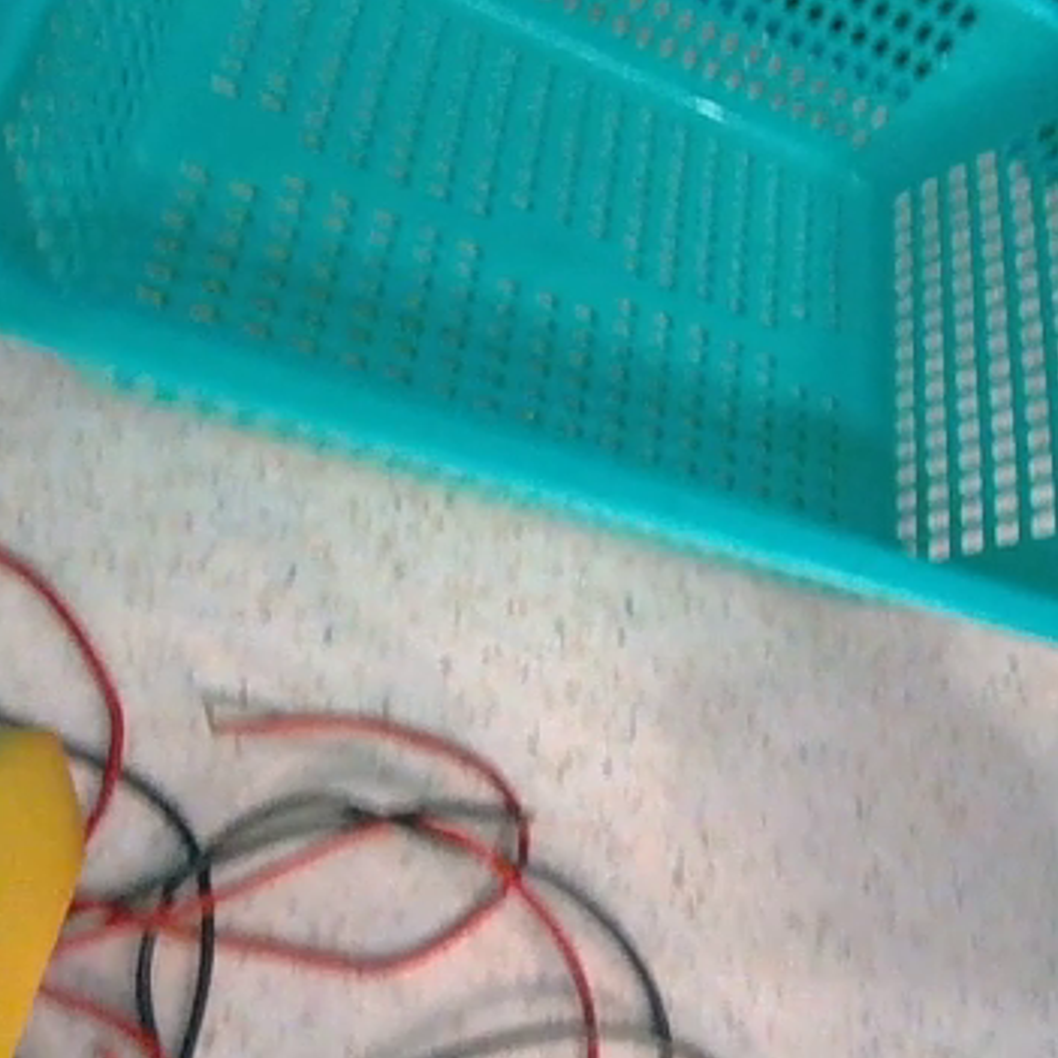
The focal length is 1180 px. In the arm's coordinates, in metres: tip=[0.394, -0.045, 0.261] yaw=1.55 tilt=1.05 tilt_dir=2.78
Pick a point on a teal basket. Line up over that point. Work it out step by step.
Teal basket: pixel (417, 85)
Going straight down, the gripper lands at: (148, 913)
Gap right in the image ≈ 0.039 m
Gap up in the image ≈ 0.269 m
Image right, in the arm's axes = (cos(yaw), sin(yaw)) = (cos(1.55), sin(1.55)) = (0.021, 1.000)
Image up, in the arm's axes = (-sin(yaw), cos(yaw)) = (-1.000, 0.021)
Move = gap right × image right + gap up × image up = 0.039 × (0.021, 1.000) + 0.269 × (-1.000, 0.021) = (-0.268, 0.045) m
Target = tip + move = (0.394, -0.045) + (-0.268, 0.045) = (0.126, 0.000) m
Distance to move = √((-0.268)² + 0.045²) = 0.272 m
Lined up already (within 0.02 m)? 0.272 ≥ 0.02, so no
